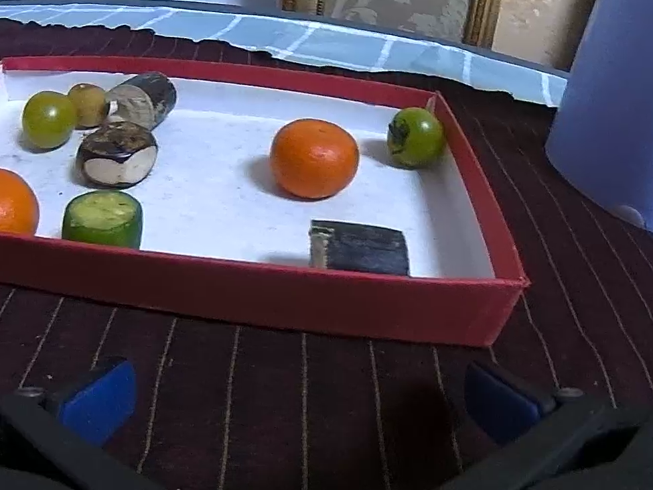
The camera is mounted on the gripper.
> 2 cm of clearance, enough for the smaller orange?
no
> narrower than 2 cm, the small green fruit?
no
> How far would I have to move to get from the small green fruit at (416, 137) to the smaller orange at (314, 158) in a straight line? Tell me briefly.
About 7.1 cm, straight-line.
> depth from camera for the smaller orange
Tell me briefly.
Estimated at 22.6 cm.
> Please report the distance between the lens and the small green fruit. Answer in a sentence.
That's 26.4 cm.
